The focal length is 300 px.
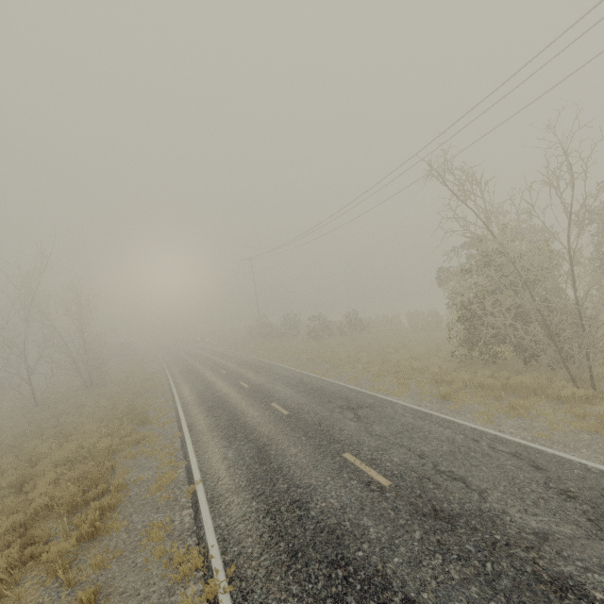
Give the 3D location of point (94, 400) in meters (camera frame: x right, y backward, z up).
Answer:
(-13.80, -20.12, -6.57)

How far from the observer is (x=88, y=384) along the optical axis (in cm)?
2662

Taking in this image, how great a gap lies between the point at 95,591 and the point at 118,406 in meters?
14.4

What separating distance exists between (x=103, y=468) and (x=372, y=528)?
30.8 ft

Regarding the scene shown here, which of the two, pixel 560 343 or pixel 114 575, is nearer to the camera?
pixel 114 575

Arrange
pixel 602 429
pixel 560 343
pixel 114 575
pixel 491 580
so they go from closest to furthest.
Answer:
pixel 491 580
pixel 114 575
pixel 602 429
pixel 560 343

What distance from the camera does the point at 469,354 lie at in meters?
13.5

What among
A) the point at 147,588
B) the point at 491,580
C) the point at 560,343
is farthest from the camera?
the point at 560,343

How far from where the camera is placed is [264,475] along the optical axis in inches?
311

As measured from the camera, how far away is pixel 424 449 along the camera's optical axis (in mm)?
7680

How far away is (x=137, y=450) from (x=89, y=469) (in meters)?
2.05

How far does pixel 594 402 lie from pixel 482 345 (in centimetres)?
414

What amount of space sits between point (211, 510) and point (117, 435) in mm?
8378

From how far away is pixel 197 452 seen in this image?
10.1 metres

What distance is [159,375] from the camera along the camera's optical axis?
28.9 meters

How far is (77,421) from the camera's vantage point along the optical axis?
54.3 ft

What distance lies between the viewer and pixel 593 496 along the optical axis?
5324 mm

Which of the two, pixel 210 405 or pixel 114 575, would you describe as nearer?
pixel 114 575

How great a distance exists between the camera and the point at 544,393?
10.1m

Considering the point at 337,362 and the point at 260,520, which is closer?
the point at 260,520

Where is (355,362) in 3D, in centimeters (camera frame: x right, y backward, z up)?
(315, -1783, -359)

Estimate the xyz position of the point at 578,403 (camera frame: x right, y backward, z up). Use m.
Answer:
(8.12, -8.85, -2.97)
